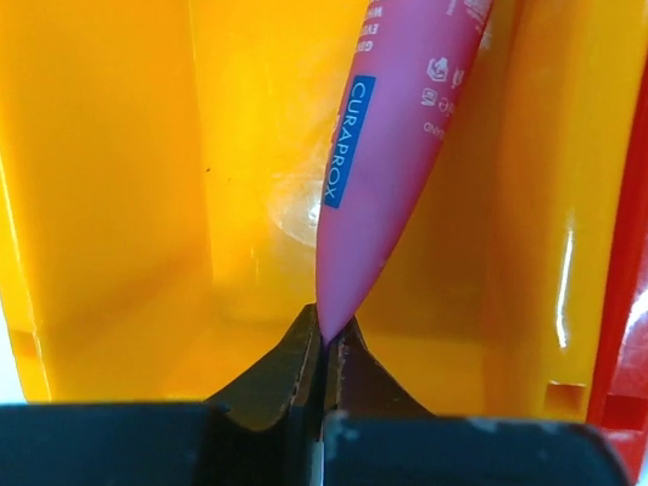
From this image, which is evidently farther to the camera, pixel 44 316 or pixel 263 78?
pixel 263 78

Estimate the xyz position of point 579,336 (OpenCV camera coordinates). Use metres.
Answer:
(0.045, 0.016, 0.081)

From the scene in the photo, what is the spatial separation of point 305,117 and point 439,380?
0.304 feet

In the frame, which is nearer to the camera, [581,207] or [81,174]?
[581,207]

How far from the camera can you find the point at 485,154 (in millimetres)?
143

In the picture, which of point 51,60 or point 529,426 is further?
point 51,60

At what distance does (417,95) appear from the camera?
0.353 feet

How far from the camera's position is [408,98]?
10.8 centimetres

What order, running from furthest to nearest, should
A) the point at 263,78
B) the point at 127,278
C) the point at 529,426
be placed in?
1. the point at 263,78
2. the point at 127,278
3. the point at 529,426

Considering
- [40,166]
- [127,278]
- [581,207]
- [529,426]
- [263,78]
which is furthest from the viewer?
[263,78]

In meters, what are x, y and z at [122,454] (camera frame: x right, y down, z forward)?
(-0.013, 0.014, 0.031)

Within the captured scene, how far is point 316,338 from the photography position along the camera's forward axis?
113 millimetres

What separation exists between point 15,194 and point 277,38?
0.09 metres

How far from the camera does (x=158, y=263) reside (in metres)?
0.14

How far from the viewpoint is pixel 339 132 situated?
117 millimetres

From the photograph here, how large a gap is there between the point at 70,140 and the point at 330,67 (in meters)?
0.08

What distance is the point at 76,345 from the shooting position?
11.5cm

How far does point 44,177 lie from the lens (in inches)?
4.06

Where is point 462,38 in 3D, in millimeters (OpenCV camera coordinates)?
(31, -46, 107)

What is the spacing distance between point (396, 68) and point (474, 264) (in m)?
0.07

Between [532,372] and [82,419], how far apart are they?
0.08 metres

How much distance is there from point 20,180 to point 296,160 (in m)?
0.08

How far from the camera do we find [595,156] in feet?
0.24
